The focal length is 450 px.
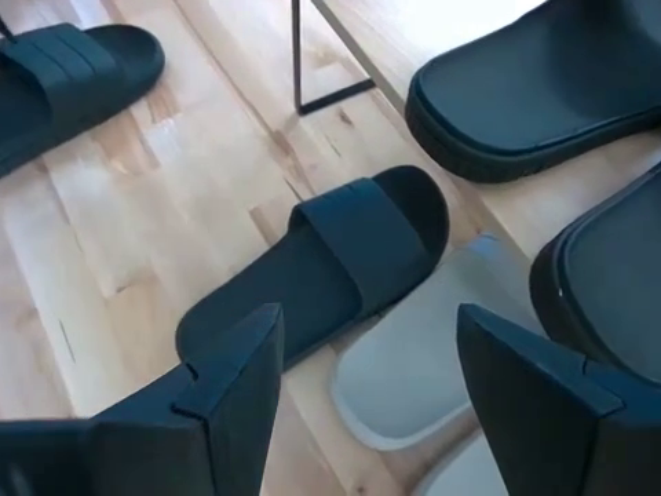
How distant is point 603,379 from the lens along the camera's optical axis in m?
0.066

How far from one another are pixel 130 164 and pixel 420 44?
275 millimetres

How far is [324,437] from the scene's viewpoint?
0.320 m

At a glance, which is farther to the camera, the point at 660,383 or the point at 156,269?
the point at 156,269

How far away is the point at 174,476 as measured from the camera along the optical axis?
5.1 centimetres

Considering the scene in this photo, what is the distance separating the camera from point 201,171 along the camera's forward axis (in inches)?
15.88

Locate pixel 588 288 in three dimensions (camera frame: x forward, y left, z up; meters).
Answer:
(0.177, -0.104, -0.016)

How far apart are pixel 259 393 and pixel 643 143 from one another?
0.261m

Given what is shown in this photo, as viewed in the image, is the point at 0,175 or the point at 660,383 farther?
the point at 0,175

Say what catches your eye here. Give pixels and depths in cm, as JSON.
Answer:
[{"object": "light grey slide", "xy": [430, 365], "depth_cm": 32.2}, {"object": "black slide", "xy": [316, 276], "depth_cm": 32.4}]

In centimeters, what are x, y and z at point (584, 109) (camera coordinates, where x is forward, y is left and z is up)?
(22.6, -13.1, 7.1)

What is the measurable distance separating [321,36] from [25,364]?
16.01 inches

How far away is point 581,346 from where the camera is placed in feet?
0.562

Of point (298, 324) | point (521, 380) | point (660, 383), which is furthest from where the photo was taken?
point (298, 324)

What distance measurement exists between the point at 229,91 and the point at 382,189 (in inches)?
7.84

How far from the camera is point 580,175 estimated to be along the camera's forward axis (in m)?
0.234

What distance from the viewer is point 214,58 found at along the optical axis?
0.461m

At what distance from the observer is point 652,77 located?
9.40 inches
